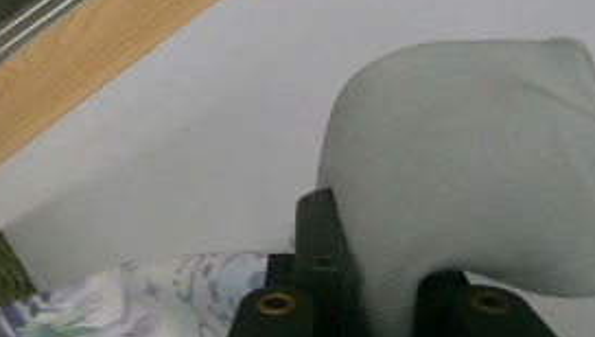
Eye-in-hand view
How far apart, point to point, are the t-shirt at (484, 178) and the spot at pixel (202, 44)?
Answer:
346 millimeters
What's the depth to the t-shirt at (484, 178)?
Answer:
88 millimeters
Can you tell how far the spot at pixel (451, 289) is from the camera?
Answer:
80 millimeters
